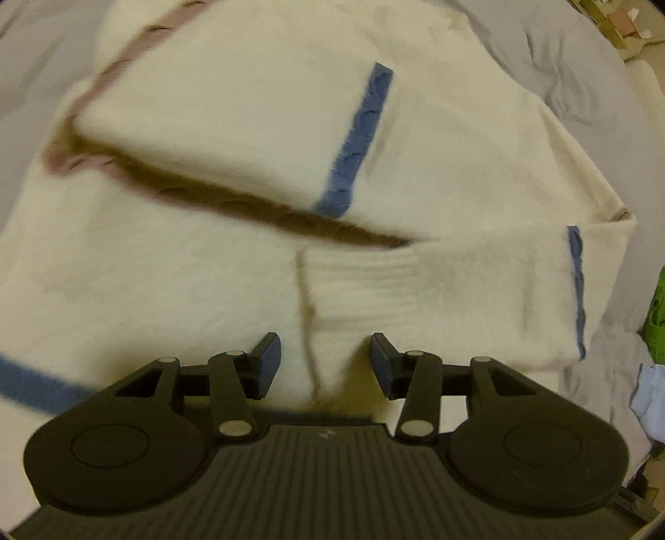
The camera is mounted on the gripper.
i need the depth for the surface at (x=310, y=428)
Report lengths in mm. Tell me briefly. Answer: Maybe 64 mm.
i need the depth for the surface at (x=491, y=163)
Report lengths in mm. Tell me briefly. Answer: Maybe 211 mm.
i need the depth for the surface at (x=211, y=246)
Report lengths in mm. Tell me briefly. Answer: Maybe 131 mm.
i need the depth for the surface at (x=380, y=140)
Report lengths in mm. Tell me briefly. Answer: Maybe 175 mm.
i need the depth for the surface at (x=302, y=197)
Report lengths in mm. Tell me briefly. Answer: Maybe 144 mm.
